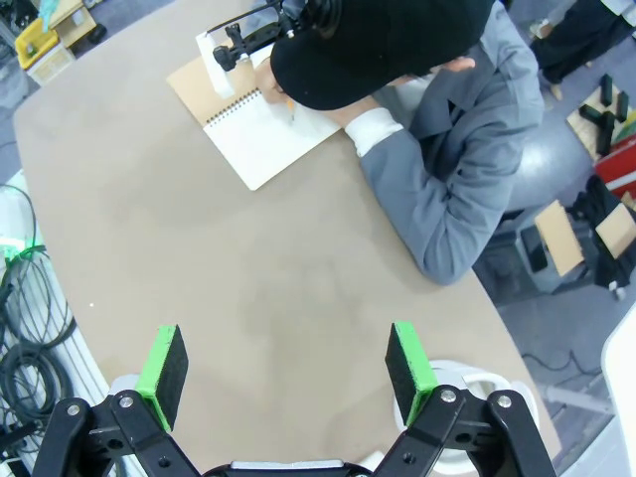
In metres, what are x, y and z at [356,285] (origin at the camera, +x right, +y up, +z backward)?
(0.055, -0.058, -0.533)

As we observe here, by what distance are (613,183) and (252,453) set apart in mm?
2023

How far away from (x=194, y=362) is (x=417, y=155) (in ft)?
1.490

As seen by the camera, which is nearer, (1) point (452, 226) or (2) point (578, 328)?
(1) point (452, 226)

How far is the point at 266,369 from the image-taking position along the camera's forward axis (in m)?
0.507

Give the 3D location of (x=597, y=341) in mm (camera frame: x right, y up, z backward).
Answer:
(1444, -492, -1428)

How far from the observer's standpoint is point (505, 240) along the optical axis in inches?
43.62

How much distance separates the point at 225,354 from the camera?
50.7 cm

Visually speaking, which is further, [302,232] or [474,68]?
[302,232]

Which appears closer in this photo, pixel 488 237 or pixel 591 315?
pixel 488 237

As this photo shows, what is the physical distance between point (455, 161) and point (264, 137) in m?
0.304

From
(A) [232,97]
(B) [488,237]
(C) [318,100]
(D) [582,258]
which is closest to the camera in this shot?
(C) [318,100]

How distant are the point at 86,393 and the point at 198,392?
1.114ft

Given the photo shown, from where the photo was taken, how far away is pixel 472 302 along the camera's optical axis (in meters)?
0.539

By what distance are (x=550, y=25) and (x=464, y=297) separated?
6.835 ft

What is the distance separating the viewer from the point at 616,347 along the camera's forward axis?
21.51 inches

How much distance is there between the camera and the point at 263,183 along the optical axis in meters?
0.548

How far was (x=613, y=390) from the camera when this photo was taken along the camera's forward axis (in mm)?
530

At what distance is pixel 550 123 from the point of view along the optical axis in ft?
5.318

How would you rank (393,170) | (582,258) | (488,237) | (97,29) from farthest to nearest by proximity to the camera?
(97,29)
(582,258)
(393,170)
(488,237)

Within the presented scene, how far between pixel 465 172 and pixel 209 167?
1.270ft

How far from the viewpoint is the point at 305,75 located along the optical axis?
0.370 metres

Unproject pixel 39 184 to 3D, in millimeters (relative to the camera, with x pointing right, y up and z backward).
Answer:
(-524, 116, -524)
